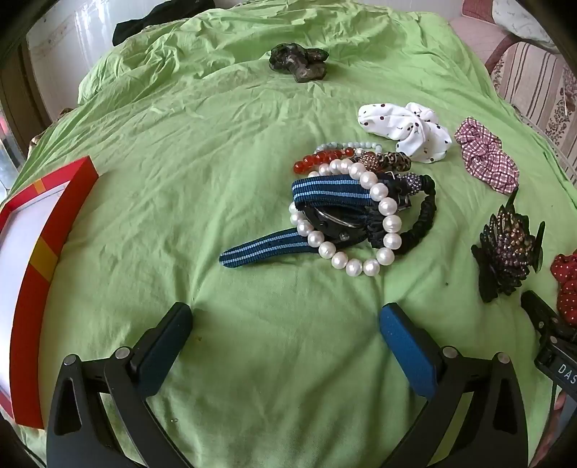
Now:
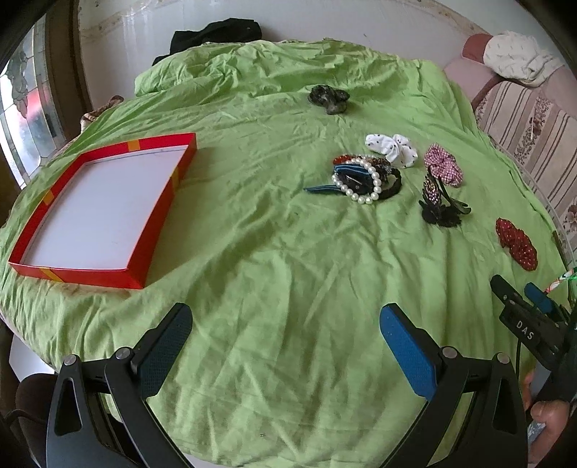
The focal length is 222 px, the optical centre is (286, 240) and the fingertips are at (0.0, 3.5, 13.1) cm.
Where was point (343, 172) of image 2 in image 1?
[311, 204]
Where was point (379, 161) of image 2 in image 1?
[392, 162]
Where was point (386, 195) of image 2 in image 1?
[407, 244]
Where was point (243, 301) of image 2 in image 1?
out of view
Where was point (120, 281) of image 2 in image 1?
out of view
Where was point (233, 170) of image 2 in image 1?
[114, 219]
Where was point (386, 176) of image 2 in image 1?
[408, 199]
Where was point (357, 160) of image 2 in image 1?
[345, 164]
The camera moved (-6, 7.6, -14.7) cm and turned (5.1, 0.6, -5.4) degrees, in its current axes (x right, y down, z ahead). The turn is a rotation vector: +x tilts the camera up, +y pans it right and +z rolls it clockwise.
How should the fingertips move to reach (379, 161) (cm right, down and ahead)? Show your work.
Match in image 1: (392, 162)
Lens distortion: too large to triangulate
Estimated depth ≈ 27.5 cm
Right of the camera ≈ 12.9 cm
Down from the camera ≈ -10.9 cm
Offset = (right, down, depth) - fingertips = (12.9, -10.9, 27.5) - (0.0, 3.5, 13.1) = (12.9, -14.4, 14.4) cm
Would the fingertips close on that exact spot? no
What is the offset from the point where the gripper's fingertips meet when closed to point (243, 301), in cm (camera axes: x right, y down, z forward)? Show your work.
Match in image 1: out of view, so can't triangulate
Estimated depth ≈ 16.1 cm
Right of the camera ≈ -3.3 cm
Down from the camera ≈ 4.6 cm
Offset = (right, down, depth) - fingertips = (-3.3, 4.6, 16.1) - (0.0, 3.5, 13.1) = (-3.3, 1.1, 3.0) cm
Would the fingertips close on that exact spot? no
